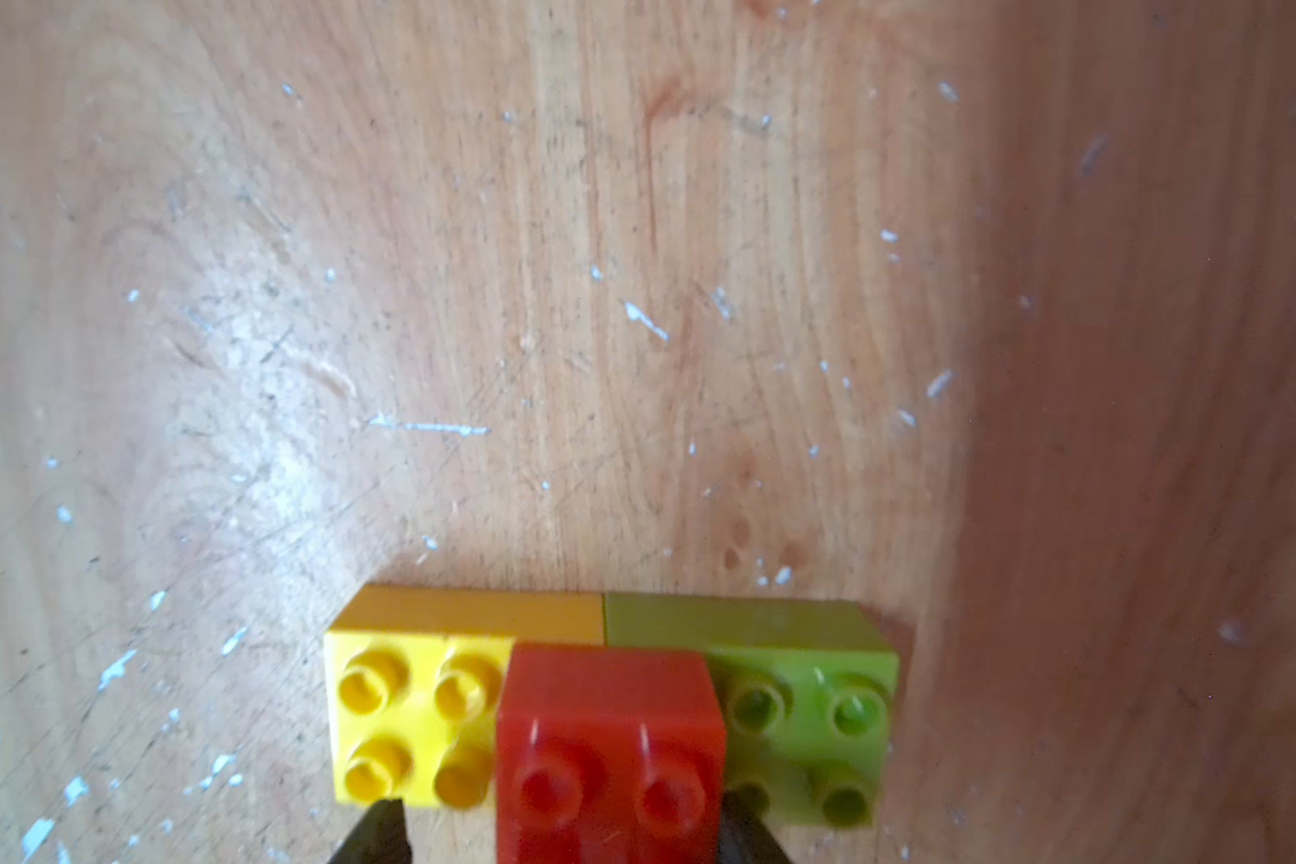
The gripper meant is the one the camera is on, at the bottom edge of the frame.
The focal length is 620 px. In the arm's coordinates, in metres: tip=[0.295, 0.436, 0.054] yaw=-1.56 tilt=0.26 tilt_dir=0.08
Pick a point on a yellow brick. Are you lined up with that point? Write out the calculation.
Yellow brick: pixel (414, 727)
Going straight down, the gripper lands at: (563, 834)
Gap right in the picture: about -0.026 m
Gap up in the picture: about 0.008 m
Picture right, in the arm's axes = (cos(yaw), sin(yaw)) = (cos(-1.56), sin(-1.56)) = (0.011, -1.000)
Picture up, in the arm's axes = (-sin(yaw), cos(yaw)) = (1.000, 0.011)
Move = gap right * picture right + gap up * picture up = -0.026 * (0.011, -1.000) + 0.008 * (1.000, 0.011) = (0.008, 0.026) m
Goal = tip + move = (0.295, 0.436) + (0.008, 0.026) = (0.303, 0.462) m
Length of the move = sqrt(0.008^2 + 0.026^2) = 0.027 m
Lined up (within 0.02 m)? 0.027 >= 0.02, so no
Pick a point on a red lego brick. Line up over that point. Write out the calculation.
Red lego brick: pixel (606, 841)
Going straight down, the gripper lands at: (563, 834)
Gap right in the picture: about 0.006 m
Gap up in the picture: about 0.004 m
Picture right, in the arm's axes = (cos(yaw), sin(yaw)) = (cos(-1.56), sin(-1.56)) = (0.011, -1.000)
Picture up, in the arm's axes = (-sin(yaw), cos(yaw)) = (1.000, 0.011)
Move = gap right * picture right + gap up * picture up = 0.006 * (0.011, -1.000) + 0.004 * (1.000, 0.011) = (0.004, -0.006) m
Goal = tip + move = (0.295, 0.436) + (0.004, -0.006) = (0.299, 0.430) m
Length of the move = sqrt(0.004^2 + (-0.006)^2) = 0.007 m
Already lined up (within 0.02 m)? 0.007 < 0.02, so yes
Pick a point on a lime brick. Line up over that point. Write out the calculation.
Lime brick: pixel (810, 727)
Going straight down, the gripper lands at: (563, 834)
Gap right in the picture: about 0.041 m
Gap up in the picture: about 0.010 m
Picture right, in the arm's axes = (cos(yaw), sin(yaw)) = (cos(-1.56), sin(-1.56)) = (0.011, -1.000)
Picture up, in the arm's axes = (-sin(yaw), cos(yaw)) = (1.000, 0.011)
Move = gap right * picture right + gap up * picture up = 0.041 * (0.011, -1.000) + 0.010 * (1.000, 0.011) = (0.010, -0.041) m
Goal = tip + move = (0.295, 0.436) + (0.010, -0.041) = (0.305, 0.395) m
Length of the move = sqrt(0.010^2 + (-0.041)^2) = 0.042 m
Already lined up (within 0.02 m)? 0.042 >= 0.02, so no
